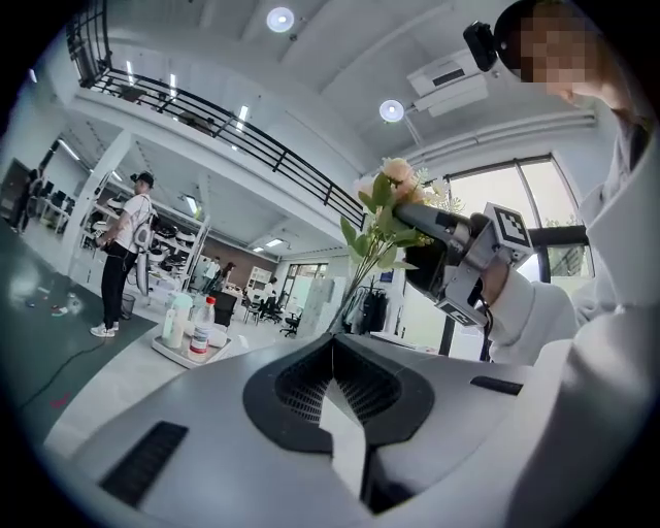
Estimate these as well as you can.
**Tell me the distance between the point at <287, 269> and the flowers at pixel <384, 199>. (in meters) Tell me briefly.**
Around 5.89 meters.

**Tell me the distance between the point at <269, 320> and the point at <292, 218>. (in meters) Tell me briefly.**
Around 4.17 meters.

**Tell me the distance between the point at <429, 168> and the point at <437, 345>. (in meters) Tell me briefly.**
Around 3.97 meters.

